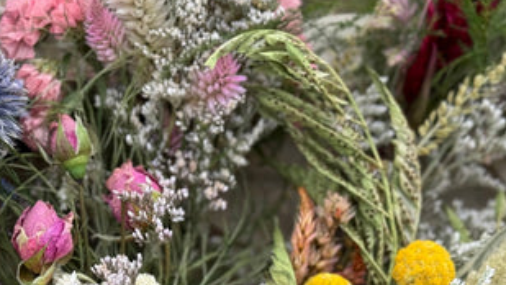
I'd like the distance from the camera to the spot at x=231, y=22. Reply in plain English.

Looks like 0.545m.

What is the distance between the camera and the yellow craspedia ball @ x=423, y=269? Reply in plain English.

Looks like 0.495m.

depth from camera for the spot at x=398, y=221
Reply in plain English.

That's 0.536m.

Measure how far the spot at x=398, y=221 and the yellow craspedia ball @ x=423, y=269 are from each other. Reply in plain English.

0.045m or so.

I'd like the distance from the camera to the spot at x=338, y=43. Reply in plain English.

It's roughly 0.598m from the lens.

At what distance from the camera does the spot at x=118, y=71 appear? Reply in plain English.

0.556m.

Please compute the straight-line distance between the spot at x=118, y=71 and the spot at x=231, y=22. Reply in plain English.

Close to 0.055m.

